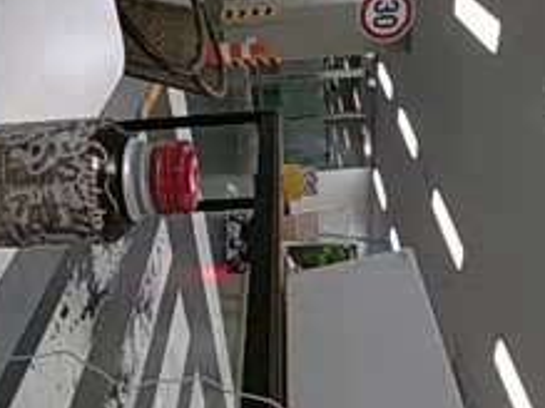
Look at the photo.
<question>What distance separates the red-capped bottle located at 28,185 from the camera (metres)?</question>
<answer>0.242</answer>
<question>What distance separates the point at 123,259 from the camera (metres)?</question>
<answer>2.996</answer>
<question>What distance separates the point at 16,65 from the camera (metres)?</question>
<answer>0.361</answer>
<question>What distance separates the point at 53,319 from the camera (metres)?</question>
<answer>2.110</answer>
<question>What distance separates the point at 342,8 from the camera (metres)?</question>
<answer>7.110</answer>
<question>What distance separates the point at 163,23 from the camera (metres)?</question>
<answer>1.518</answer>
